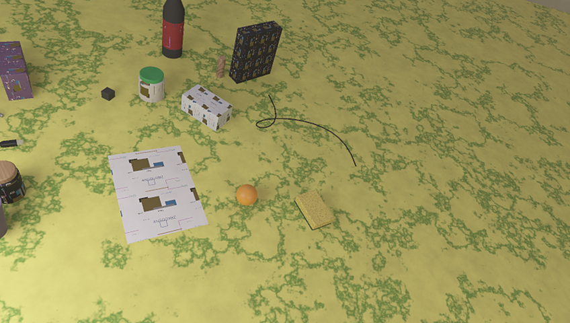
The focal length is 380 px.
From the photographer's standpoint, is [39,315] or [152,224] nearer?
[39,315]

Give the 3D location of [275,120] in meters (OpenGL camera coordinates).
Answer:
(-0.036, 0.151, -1.393)

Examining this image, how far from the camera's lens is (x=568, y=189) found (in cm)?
159.1

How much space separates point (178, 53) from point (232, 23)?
1.300ft

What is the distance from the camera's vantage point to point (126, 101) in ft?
4.152

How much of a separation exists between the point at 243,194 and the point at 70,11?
107.9cm

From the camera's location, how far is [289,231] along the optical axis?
110.3 centimetres

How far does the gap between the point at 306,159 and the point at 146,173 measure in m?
0.517

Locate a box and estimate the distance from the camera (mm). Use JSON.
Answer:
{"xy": [206, 107], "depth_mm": 1251}

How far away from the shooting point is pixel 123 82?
4.335ft

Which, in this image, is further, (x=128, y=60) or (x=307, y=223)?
(x=128, y=60)

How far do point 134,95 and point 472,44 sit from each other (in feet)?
6.487

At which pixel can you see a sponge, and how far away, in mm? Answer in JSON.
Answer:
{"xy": [314, 210], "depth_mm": 1137}

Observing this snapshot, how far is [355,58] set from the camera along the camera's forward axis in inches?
72.19

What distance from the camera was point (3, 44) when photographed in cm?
116.1

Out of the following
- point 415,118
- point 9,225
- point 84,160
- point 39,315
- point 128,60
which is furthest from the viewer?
point 415,118

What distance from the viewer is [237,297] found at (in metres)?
0.942

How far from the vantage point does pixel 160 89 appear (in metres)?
1.264

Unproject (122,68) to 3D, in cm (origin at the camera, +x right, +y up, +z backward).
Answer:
(-58.1, 33.1, -136.4)
